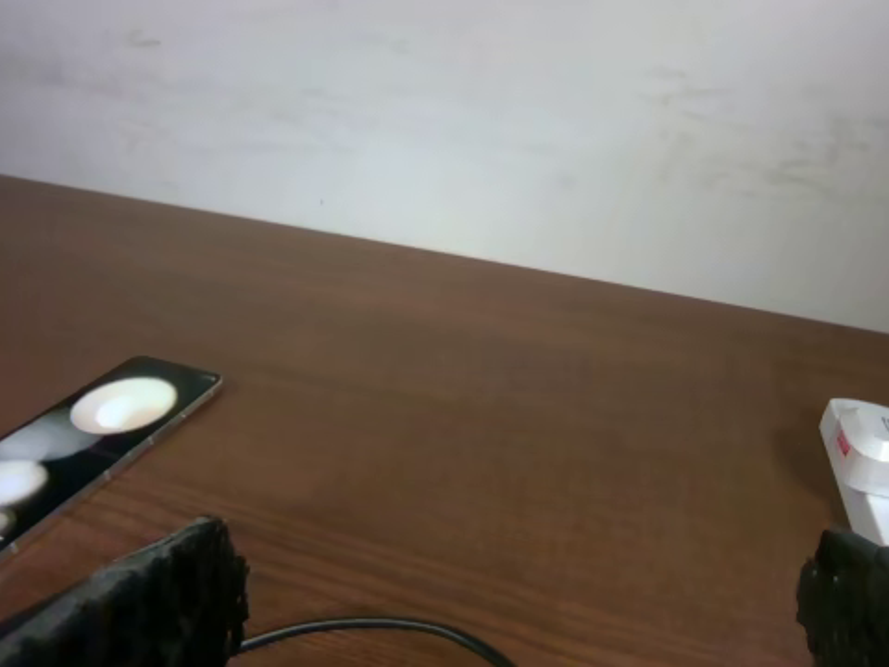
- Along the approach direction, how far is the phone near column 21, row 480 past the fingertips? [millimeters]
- 175 mm in the pointing direction.
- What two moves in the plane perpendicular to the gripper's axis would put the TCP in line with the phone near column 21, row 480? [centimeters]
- You'd move 26.4 cm to the left and 12.7 cm down.
